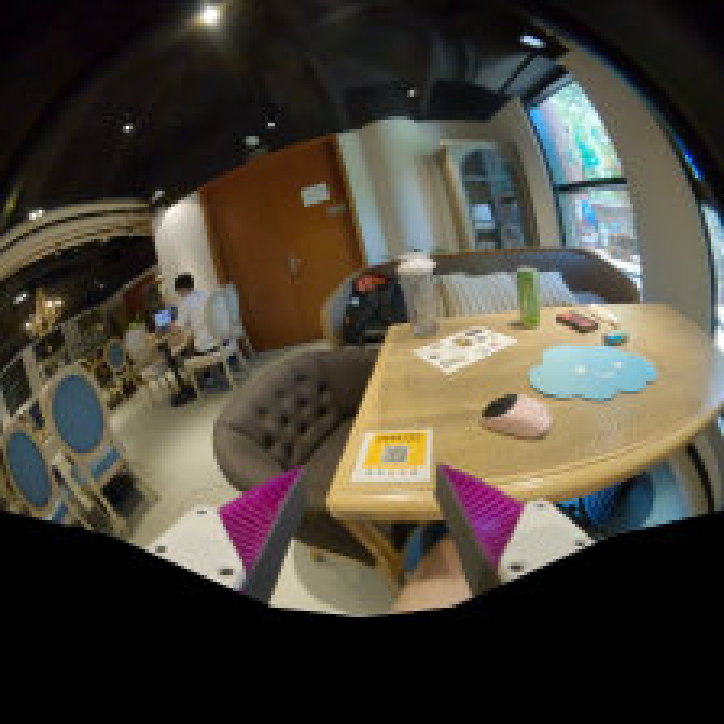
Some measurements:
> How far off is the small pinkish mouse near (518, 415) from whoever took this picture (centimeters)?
33.0 cm
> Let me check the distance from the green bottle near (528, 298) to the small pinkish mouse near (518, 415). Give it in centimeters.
42.3 cm
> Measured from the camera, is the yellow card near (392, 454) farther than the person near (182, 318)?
no
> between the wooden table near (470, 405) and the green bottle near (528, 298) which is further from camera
the green bottle
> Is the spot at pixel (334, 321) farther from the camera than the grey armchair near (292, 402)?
yes
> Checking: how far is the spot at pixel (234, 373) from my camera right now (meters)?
2.906 m
